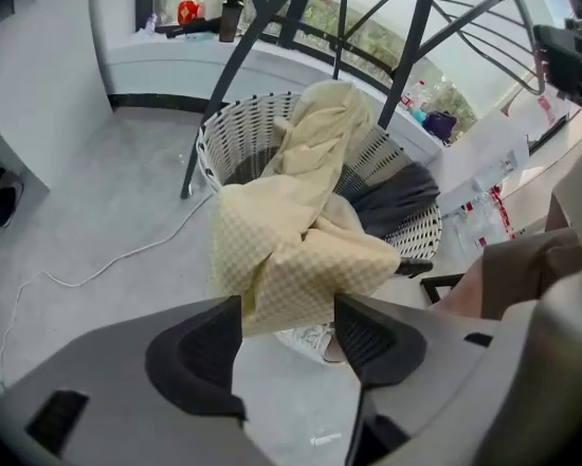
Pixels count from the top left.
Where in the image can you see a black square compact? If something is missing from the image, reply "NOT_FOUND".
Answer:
NOT_FOUND
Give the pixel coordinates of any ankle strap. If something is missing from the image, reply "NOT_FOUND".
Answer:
NOT_FOUND
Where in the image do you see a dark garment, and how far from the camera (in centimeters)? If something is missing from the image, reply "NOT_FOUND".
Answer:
(401, 204), 30.4 centimeters
